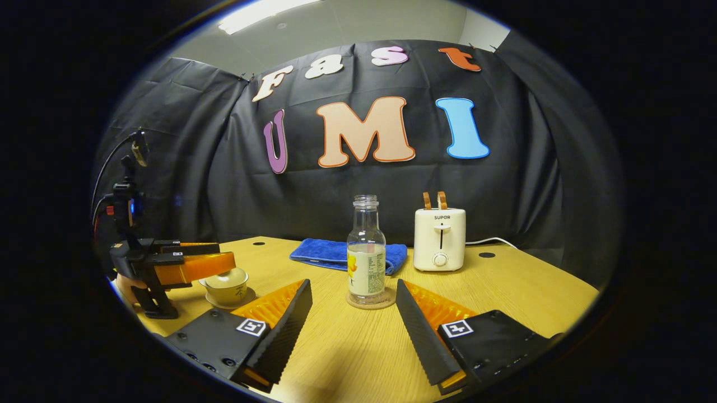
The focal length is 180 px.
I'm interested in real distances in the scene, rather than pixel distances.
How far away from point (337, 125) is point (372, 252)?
63.7 cm

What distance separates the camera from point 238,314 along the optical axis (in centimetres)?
7.0

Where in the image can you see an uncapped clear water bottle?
[366, 258]

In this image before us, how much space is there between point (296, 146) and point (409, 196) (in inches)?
21.71

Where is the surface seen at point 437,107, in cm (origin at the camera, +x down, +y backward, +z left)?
(-44.5, -56.0, -31.1)

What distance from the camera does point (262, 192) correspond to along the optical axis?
815mm

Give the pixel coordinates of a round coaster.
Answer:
[370, 302]

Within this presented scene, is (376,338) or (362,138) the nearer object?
(376,338)

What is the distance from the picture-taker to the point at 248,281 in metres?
0.319

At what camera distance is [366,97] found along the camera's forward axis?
637 mm

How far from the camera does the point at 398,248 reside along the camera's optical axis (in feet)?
1.700

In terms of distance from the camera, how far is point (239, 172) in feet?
2.776

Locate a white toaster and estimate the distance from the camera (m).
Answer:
[440, 238], 0.366 m

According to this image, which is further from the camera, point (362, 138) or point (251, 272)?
point (362, 138)

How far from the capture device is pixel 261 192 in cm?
81.6

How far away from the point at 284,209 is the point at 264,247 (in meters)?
0.225

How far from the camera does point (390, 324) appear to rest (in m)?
0.199

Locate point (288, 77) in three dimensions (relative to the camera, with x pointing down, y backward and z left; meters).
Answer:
(-0.914, -0.768, 0.440)

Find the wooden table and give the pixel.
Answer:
[521,291]

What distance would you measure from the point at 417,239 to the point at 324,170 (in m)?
0.485

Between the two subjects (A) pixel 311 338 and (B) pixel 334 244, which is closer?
(A) pixel 311 338
